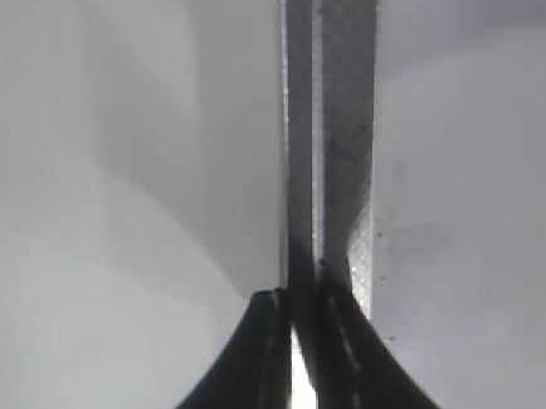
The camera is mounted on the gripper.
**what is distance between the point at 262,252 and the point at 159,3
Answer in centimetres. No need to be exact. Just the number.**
5

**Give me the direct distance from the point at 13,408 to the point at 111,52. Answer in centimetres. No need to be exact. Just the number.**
8

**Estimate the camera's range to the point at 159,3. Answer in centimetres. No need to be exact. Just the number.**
10

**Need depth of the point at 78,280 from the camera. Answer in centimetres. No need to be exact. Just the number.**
12

